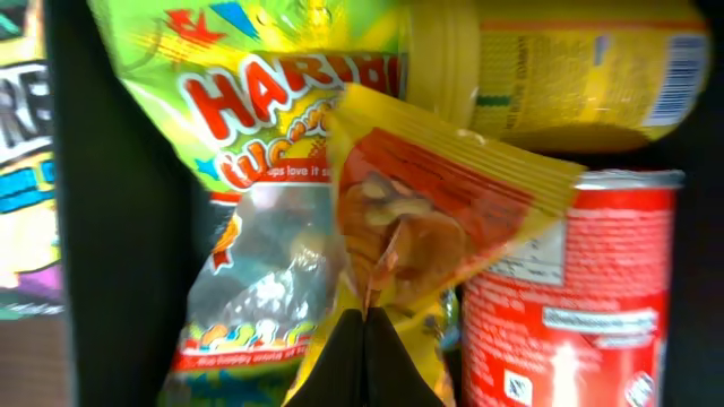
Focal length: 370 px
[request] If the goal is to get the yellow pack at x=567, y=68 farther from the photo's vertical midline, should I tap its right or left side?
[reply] left
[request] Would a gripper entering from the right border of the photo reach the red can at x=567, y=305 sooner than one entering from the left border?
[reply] yes
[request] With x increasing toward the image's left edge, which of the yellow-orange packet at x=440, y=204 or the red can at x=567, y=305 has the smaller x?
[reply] the red can
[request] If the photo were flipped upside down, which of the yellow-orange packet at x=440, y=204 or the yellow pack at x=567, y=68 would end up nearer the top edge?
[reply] the yellow-orange packet
